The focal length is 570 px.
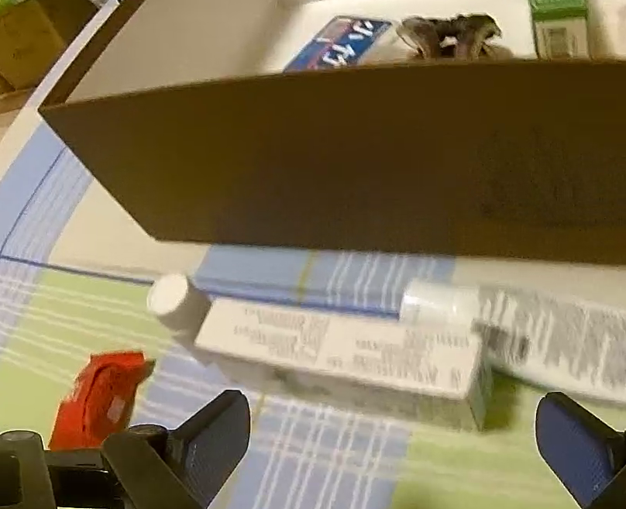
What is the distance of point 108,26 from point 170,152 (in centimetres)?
11.1

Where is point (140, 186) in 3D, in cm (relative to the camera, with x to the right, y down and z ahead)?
(-9.5, -3.7, 30.6)

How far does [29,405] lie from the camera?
33.0 cm

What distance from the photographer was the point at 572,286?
0.797 feet

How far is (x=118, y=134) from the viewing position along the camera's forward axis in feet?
0.879

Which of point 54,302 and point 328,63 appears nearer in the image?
point 328,63

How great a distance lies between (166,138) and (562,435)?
0.697 feet

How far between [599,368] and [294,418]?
0.137m

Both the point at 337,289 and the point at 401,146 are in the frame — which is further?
the point at 337,289

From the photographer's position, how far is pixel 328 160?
0.237m

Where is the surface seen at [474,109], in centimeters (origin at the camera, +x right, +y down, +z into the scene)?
(5.4, -4.9, 18.7)

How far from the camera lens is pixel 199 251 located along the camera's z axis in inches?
13.51

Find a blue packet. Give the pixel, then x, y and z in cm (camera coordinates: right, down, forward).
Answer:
[338,42], at (1.3, -13.4, 35.3)

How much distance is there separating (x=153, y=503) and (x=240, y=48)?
15.95 inches

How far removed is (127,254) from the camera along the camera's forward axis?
1.210ft

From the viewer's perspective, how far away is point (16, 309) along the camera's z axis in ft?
1.269

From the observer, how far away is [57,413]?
289 mm

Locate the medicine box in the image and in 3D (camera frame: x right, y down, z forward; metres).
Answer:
[348,351], at (0.014, 0.038, 0.228)

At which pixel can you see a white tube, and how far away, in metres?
(588, 351), 0.217 metres

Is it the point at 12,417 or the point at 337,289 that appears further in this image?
the point at 12,417

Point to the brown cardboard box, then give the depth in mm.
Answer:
[472, 169], 213 mm
